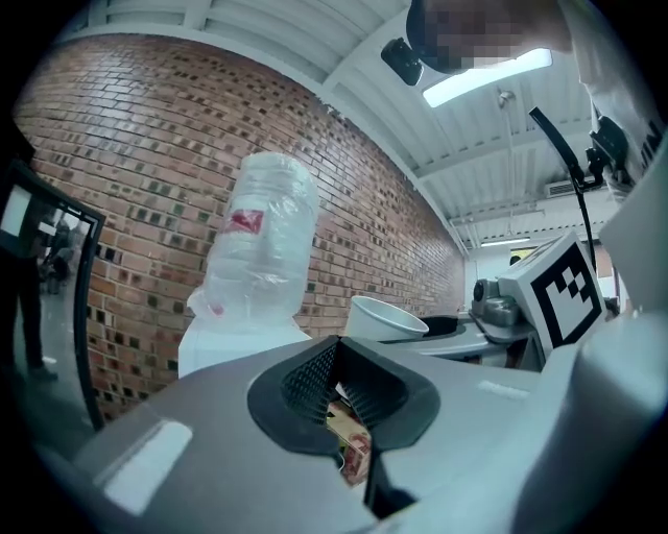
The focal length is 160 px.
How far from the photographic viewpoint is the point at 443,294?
217.3cm

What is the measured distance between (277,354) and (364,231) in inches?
41.35

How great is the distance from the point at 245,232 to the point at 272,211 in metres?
0.072

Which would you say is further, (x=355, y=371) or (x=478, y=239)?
(x=478, y=239)

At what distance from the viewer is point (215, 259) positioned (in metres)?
0.266

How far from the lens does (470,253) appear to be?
3.676 m

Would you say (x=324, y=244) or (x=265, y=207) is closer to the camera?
(x=265, y=207)

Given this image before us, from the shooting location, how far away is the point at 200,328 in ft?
0.774

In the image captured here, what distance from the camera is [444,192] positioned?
225.5 centimetres

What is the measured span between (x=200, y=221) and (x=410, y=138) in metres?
2.228

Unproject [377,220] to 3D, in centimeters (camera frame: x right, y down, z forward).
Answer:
(31.7, -33.9, 116.4)

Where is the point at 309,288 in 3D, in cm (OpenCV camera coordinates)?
(-13.2, 11.9, 77.1)

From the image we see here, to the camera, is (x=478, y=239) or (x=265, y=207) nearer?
(x=265, y=207)

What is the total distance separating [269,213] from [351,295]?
0.738 metres

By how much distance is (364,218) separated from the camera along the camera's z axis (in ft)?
3.527

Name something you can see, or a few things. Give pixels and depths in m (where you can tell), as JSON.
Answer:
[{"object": "cup", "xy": [385, 318]}, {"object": "bottle", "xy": [262, 241], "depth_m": 0.295}]

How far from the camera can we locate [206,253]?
19.52 inches

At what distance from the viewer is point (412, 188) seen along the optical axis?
5.645ft
